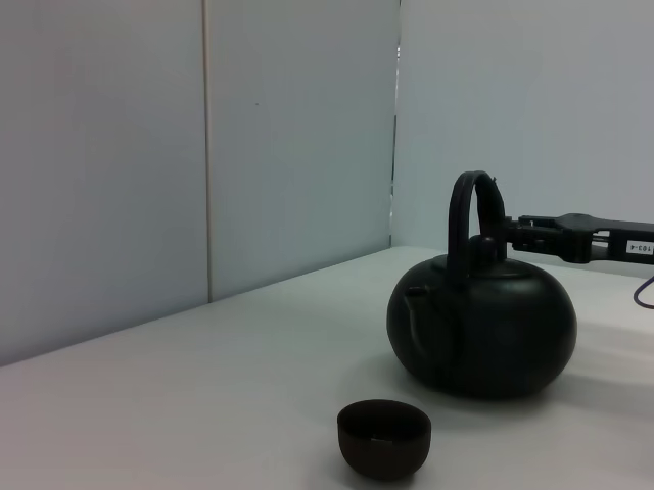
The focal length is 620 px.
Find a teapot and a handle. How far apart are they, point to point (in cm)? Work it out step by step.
Teapot: at (480, 327), depth ≈ 40.1 cm
Handle: at (465, 204), depth ≈ 42.1 cm
Gap in the image plane ≈ 8.0 cm
Depth gap = 42.1 − 40.1 = 2.0 cm
Distance = √(gap in the image plane² + depth gap²) = √(8.0² + 2.0²) = 8.2 cm
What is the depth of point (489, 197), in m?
0.464
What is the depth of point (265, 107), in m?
0.692
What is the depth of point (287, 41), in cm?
70.9
